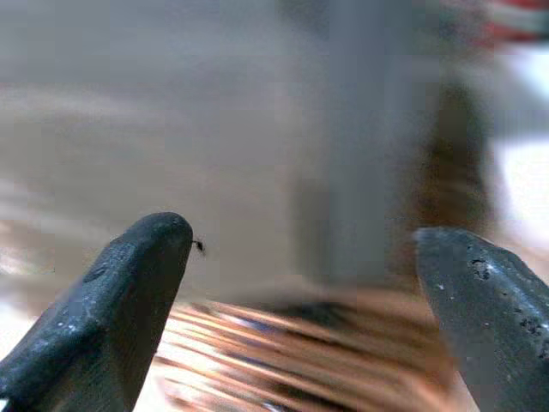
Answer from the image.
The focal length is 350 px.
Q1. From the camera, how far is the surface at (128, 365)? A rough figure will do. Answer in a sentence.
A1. The surface at (128, 365) sits about 0.07 meters away.

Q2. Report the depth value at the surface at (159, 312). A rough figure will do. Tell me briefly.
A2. 0.08 meters or so.

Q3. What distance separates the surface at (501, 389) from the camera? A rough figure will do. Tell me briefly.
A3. 0.07 meters, roughly.

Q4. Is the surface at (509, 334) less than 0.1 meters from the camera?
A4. yes

